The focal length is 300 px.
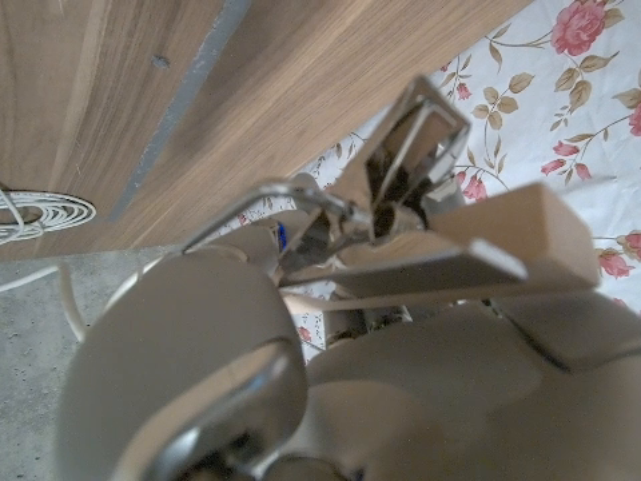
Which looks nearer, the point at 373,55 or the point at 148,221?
the point at 373,55

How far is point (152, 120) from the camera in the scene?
1.178ft

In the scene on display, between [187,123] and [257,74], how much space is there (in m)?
0.111

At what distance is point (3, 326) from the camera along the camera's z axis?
640 mm

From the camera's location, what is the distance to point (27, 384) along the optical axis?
0.638 metres

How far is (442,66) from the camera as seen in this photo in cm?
38.8

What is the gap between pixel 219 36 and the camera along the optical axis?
27.4 cm

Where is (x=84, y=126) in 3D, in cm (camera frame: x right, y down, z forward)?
(-24.4, -10.9, 34.2)

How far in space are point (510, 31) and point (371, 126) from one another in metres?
0.214

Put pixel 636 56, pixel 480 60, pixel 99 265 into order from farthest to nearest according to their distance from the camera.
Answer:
pixel 99 265 → pixel 480 60 → pixel 636 56

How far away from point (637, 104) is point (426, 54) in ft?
0.725

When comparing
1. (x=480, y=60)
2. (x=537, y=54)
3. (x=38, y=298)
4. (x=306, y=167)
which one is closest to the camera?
(x=537, y=54)

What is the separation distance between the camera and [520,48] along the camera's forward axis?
329mm

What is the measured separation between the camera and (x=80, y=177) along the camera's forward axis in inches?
17.09

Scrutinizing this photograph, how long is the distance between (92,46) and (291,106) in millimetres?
197

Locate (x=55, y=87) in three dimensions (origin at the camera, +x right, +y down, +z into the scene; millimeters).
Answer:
(-228, -122, 288)

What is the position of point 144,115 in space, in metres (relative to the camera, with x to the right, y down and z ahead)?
(-0.188, -0.124, 0.348)

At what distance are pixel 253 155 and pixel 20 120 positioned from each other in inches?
9.94

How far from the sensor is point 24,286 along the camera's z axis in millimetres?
674

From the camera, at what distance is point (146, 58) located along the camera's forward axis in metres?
0.278

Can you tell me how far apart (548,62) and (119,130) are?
1.590ft

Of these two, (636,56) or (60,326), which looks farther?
(60,326)

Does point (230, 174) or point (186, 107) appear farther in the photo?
point (230, 174)
